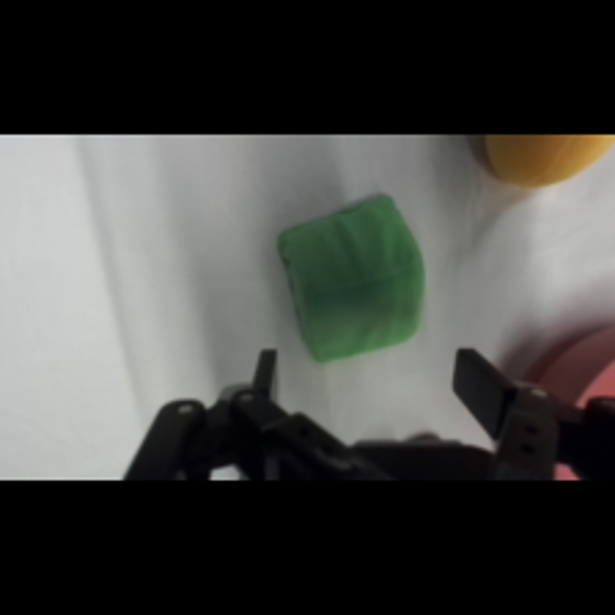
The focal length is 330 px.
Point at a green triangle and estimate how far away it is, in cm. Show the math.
Pixel: (352, 275)
Edges: (338, 211), (375, 346)
Size in the image = sqrt((375 - 338)^2 + (346 - 211)^2) = 140 px
Real size: about 9.0 cm
Depth = focal length * real size / size in the image = 330 * 9.0 / 140 = 21.2 cm
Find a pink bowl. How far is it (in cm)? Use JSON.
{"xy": [594, 385], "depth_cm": 18.7}
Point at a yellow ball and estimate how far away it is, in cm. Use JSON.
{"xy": [550, 155], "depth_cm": 17.9}
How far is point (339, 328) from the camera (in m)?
0.203
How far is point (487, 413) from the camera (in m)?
0.125
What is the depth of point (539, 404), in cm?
10.4
